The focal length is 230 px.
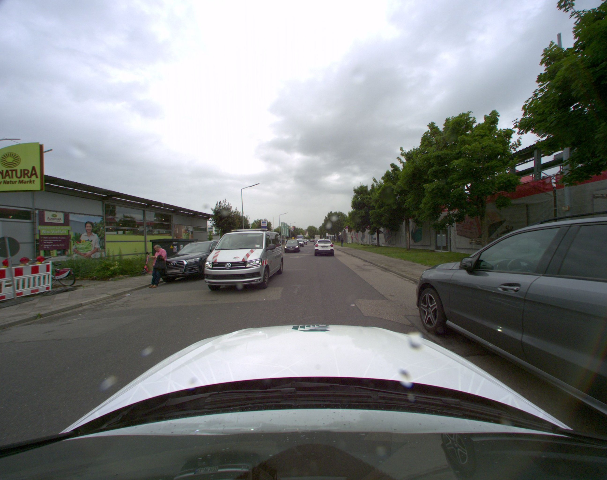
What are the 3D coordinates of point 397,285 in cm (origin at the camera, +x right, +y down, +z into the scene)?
(305, 156, 772)

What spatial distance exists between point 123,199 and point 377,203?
21.6 metres

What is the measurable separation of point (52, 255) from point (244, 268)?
13.0 m

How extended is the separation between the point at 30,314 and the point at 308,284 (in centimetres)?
728

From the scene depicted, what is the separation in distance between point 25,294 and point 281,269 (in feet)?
27.2

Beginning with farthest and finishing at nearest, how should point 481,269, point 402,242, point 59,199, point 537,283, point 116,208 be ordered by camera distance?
1. point 402,242
2. point 116,208
3. point 59,199
4. point 481,269
5. point 537,283

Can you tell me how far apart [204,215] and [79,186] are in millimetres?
15428

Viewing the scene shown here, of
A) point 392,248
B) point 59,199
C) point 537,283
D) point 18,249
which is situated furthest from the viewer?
point 392,248

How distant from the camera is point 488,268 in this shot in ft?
8.95

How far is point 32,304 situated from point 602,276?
11.4 metres

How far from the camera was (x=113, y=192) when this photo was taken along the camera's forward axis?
47.3ft

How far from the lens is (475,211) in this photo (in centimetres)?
1232

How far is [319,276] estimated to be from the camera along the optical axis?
30.7 feet

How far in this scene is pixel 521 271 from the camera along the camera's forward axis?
228cm

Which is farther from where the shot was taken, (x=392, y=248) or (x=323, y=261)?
(x=392, y=248)

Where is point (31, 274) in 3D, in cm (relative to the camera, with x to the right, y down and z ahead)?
(-875, 111, 718)

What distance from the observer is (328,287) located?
7245mm

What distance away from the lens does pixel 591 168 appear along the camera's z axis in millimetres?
5821

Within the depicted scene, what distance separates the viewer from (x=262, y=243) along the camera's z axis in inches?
351

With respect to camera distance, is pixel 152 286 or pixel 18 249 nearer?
pixel 152 286

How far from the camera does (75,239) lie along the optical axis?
1341 centimetres

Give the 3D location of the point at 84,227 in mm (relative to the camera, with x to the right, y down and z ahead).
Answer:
(-13709, -668, 13966)

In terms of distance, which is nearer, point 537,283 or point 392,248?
point 537,283
